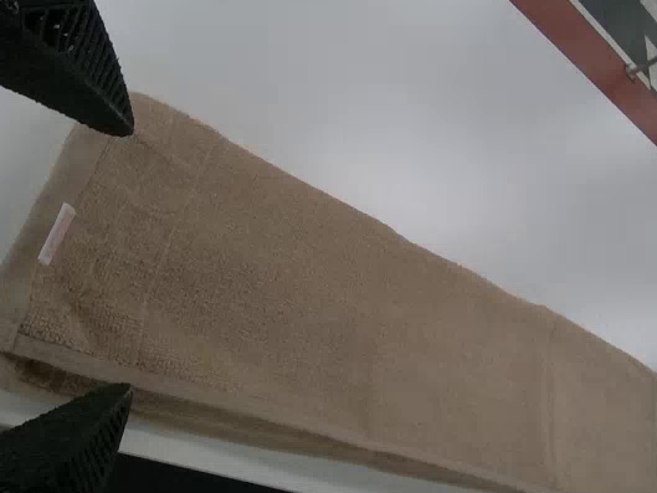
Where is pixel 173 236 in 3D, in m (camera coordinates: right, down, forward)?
(-0.083, -0.005, 0.261)

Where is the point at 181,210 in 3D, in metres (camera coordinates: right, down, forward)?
(-0.080, -0.020, 0.268)

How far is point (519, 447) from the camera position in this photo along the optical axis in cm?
38.7

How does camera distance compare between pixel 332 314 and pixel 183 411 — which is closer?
pixel 183 411

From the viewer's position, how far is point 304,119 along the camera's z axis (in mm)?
362

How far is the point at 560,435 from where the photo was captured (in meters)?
0.427

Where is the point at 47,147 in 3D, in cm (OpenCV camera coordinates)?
(-14.8, -5.3, 25.7)

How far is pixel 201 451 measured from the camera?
25.7 centimetres

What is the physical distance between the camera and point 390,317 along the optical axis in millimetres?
336

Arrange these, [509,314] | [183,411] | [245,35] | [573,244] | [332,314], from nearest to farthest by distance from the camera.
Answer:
1. [183,411]
2. [332,314]
3. [245,35]
4. [509,314]
5. [573,244]

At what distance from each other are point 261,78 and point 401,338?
0.685ft

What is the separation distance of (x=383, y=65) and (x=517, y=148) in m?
0.187

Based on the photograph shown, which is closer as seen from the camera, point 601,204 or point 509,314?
point 509,314

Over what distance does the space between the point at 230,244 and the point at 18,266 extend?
0.105 meters

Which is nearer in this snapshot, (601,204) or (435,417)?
(435,417)

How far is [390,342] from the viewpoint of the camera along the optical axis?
33.0 centimetres

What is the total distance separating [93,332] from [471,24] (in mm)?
508

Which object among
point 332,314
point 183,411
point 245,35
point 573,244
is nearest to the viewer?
point 183,411

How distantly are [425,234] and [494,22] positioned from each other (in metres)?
0.329

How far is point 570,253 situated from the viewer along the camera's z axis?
1.723ft

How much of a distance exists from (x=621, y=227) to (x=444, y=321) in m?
0.383

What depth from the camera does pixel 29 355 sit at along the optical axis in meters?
0.202

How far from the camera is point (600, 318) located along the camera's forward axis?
20.58 inches
